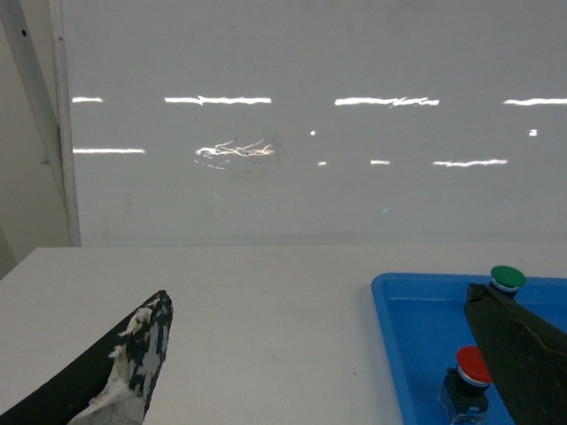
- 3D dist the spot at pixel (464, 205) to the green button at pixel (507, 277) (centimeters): 24.8
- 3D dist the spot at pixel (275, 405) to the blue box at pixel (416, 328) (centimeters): 20.0
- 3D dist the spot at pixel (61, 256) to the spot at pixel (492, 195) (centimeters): 75.4
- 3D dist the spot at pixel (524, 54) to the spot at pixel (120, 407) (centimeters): 73.2
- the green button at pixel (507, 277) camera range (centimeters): 42.3
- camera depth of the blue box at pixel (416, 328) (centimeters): 44.7
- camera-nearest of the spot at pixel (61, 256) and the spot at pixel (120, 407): spot at pixel (120, 407)
